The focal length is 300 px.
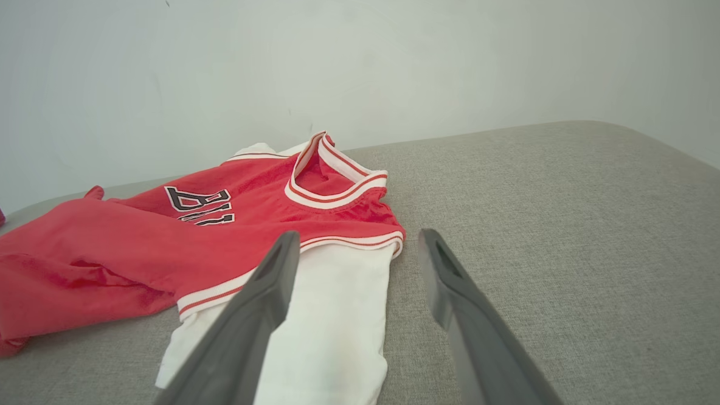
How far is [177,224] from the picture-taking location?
9.99 inches

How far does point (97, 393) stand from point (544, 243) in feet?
1.03

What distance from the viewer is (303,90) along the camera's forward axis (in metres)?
0.57

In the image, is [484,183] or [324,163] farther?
[324,163]

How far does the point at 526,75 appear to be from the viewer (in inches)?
21.18

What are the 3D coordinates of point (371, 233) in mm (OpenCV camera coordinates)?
(9, 23, 214)

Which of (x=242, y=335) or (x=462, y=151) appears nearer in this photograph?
(x=242, y=335)

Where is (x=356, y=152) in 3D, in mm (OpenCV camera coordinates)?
(-4, -69, 422)

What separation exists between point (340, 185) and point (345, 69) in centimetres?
32.6

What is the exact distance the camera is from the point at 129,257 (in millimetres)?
229

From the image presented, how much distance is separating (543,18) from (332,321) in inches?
23.25

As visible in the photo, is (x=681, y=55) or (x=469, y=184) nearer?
(x=469, y=184)

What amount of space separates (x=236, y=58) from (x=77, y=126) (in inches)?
15.28

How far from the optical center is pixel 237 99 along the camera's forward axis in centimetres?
58.5

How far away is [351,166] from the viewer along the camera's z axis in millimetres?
330

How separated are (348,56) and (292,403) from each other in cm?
53.4

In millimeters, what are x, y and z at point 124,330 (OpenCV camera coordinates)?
(-170, 92, 207)

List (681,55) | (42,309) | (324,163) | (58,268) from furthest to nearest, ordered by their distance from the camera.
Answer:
1. (681,55)
2. (324,163)
3. (58,268)
4. (42,309)

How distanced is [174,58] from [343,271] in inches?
22.52

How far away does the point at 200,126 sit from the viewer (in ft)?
2.01

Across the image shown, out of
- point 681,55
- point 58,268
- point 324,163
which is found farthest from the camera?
point 681,55

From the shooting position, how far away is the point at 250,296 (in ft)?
0.25

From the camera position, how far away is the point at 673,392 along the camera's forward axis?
0.12m
